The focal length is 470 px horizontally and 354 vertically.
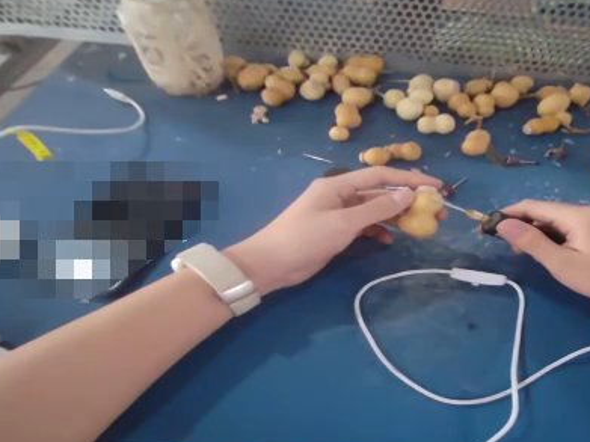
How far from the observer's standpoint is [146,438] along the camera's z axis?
0.938ft

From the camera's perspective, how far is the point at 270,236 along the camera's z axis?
1.067 ft

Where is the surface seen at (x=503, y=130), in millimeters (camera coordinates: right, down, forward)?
(230, -132, 517)

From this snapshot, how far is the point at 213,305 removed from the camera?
0.315 m

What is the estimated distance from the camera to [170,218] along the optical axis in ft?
1.435

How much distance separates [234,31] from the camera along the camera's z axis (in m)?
0.633

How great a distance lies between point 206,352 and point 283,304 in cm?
7.0

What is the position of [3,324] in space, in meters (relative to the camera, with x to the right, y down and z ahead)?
(-0.207, 0.102, 0.367)

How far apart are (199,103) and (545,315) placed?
462 mm

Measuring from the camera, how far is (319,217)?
0.328 meters

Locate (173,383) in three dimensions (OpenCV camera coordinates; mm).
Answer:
(-82, 145, 313)

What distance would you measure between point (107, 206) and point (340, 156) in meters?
0.223

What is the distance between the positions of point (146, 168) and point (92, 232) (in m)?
0.104

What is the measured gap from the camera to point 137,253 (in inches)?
15.99

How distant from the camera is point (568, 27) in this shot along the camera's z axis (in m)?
0.572

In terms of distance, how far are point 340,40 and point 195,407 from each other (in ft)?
1.813

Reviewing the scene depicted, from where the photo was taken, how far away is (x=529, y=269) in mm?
362

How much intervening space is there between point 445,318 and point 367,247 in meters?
0.104
